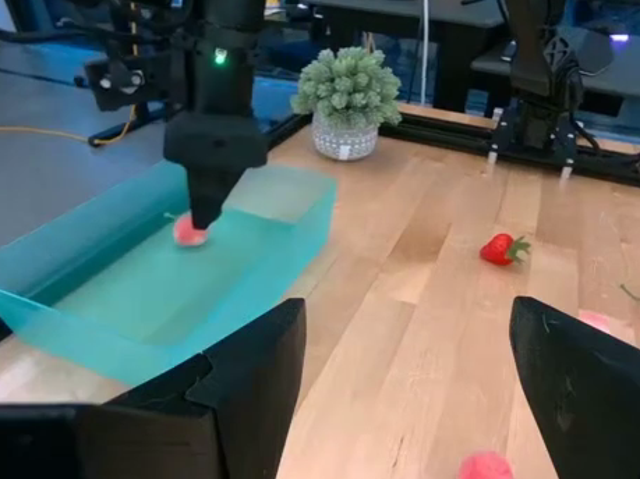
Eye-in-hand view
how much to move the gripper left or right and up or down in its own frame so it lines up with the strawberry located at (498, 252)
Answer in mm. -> Shift 122 mm right and 111 mm down.
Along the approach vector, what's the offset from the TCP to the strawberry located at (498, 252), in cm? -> 33.5 cm in the pointing direction.
